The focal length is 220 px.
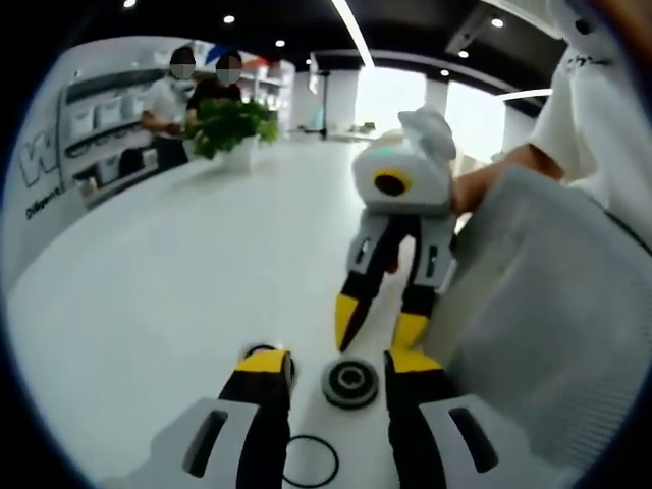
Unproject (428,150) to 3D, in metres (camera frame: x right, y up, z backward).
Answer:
(0.065, 0.069, -0.127)

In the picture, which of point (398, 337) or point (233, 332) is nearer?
point (398, 337)

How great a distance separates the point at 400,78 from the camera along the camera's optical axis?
3.693 m

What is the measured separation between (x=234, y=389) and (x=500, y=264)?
0.228 metres

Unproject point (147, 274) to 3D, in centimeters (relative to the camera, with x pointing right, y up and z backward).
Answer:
(-27.3, -3.5, -23.1)

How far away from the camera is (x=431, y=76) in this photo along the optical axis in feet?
11.374

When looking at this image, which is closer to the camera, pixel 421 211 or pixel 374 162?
pixel 374 162

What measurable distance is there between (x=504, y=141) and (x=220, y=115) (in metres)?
5.697

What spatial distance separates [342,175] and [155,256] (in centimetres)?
58.1

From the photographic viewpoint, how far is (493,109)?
125.63 inches

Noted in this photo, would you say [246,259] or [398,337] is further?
[246,259]

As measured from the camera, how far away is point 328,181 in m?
0.610

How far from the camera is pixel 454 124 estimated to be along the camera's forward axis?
3.845m

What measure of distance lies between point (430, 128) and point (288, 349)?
208mm

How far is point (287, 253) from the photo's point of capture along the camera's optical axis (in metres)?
0.299

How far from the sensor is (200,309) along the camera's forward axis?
0.199 meters

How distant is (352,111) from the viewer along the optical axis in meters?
4.337

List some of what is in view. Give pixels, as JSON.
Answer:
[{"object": "loose black rubber ring", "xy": [308, 462]}]
